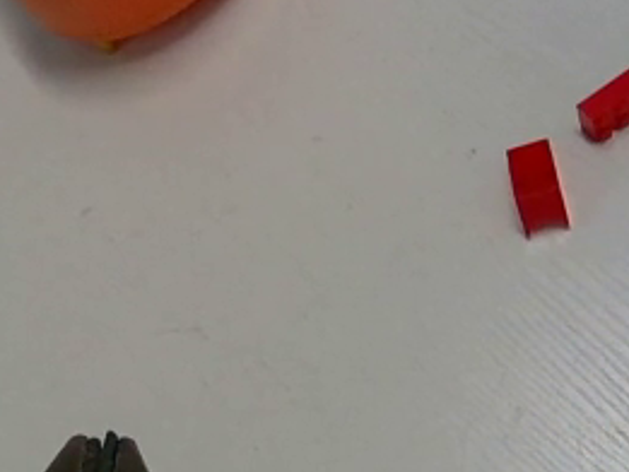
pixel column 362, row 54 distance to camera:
17.9 inches
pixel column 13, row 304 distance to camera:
18.1 inches
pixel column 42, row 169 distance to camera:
19.6 inches
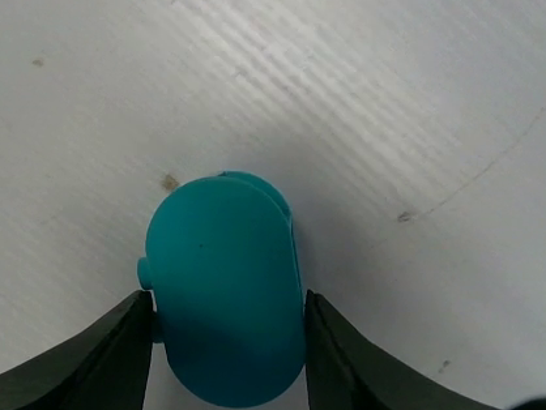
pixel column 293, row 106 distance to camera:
6.2 inches
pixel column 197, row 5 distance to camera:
6.1 inches
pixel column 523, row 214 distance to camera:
6.2 inches
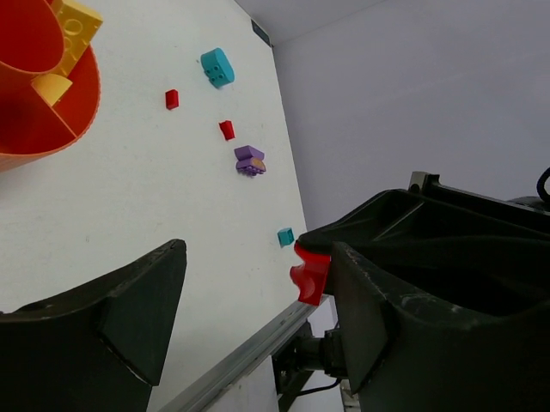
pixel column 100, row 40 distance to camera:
15.5 inches
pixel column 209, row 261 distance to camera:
19.9 inches
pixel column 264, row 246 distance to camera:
26.6 inches
